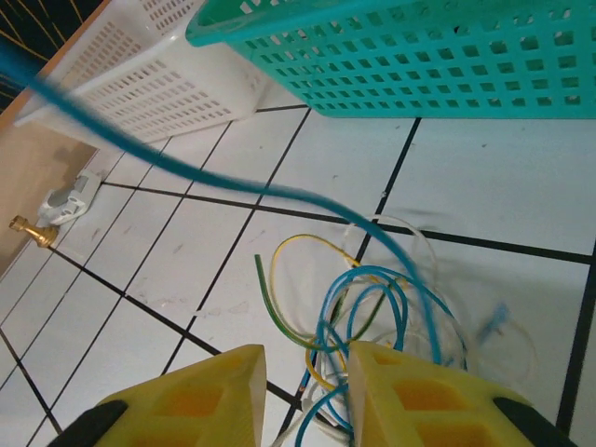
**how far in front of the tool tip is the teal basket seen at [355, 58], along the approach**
13.3 cm

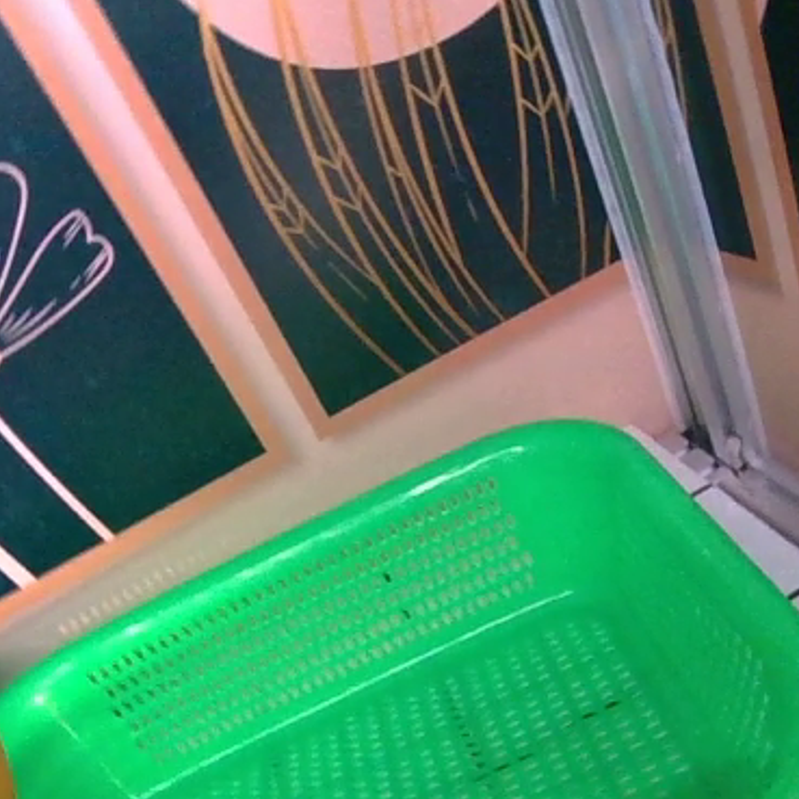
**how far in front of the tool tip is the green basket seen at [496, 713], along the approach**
25.2 cm

